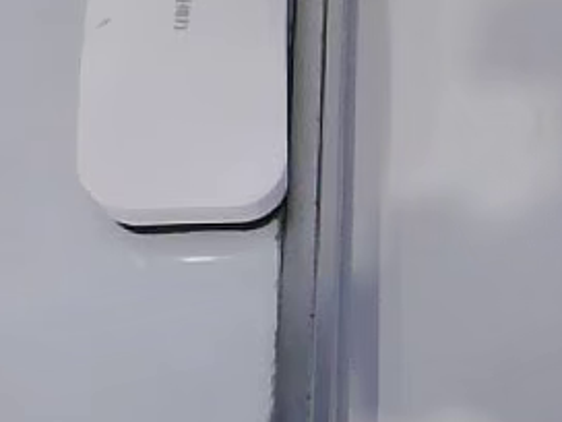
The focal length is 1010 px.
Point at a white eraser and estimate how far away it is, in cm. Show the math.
Pixel: (182, 67)
Endpoints: (84, 50), (288, 52)
Span in pixels = sqrt((288 - 84)**2 + (52 - 50)**2) = 204 px
True span ~ 6.4 cm
Depth = focal length * true span / span in pixels = 1010 * 6.4 / 204 = 31.7 cm
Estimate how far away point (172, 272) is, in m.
0.315
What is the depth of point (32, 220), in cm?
32.5
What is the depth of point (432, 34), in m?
0.351
